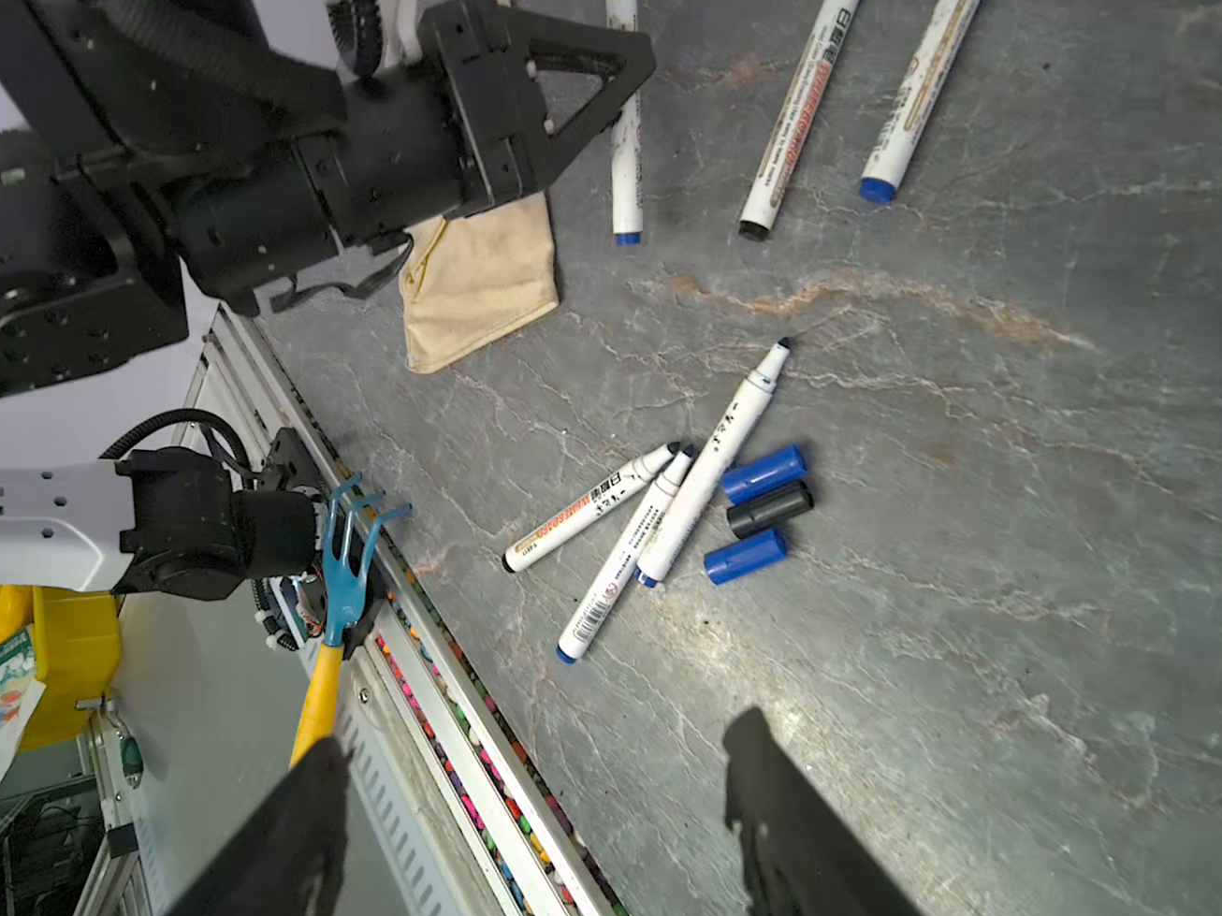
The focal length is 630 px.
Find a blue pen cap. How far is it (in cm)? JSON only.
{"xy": [758, 553], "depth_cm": 26.5}
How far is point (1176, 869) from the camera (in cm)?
18.6
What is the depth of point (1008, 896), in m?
0.21
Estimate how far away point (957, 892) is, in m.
0.22
